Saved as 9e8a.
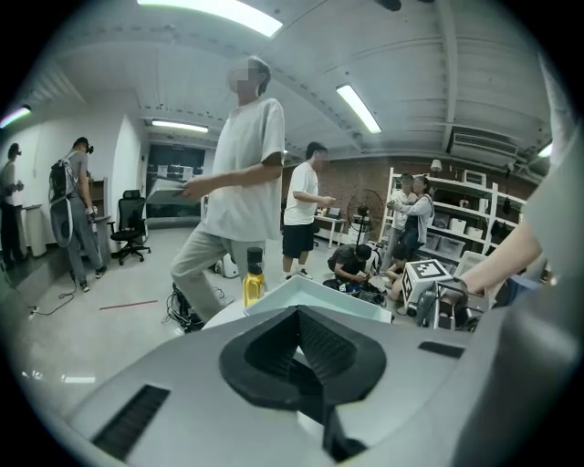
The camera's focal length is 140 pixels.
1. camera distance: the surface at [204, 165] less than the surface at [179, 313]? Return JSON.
{"result": false}
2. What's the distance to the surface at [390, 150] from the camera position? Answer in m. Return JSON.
{"result_m": 2.50}
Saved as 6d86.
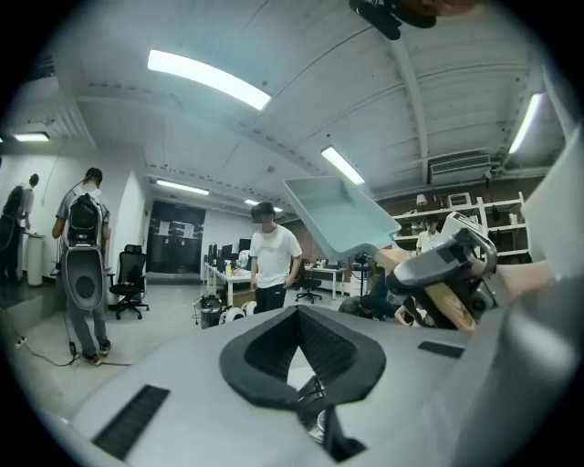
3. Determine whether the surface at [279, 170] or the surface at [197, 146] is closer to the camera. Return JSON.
{"result": "surface at [197, 146]"}
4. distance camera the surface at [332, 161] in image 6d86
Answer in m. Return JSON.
{"result_m": 1.87}
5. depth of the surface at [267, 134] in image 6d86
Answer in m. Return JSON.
{"result_m": 1.79}
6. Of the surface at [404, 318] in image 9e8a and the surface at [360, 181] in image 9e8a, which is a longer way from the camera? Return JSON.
{"result": "surface at [360, 181] in image 9e8a"}
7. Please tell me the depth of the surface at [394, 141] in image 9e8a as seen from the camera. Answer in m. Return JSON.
{"result_m": 2.33}
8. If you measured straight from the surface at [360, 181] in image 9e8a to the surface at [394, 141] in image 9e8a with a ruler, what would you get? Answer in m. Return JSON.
{"result_m": 1.26}
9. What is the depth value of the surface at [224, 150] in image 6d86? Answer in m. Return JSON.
{"result_m": 2.09}
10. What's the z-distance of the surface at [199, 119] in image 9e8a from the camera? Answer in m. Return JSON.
{"result_m": 2.16}
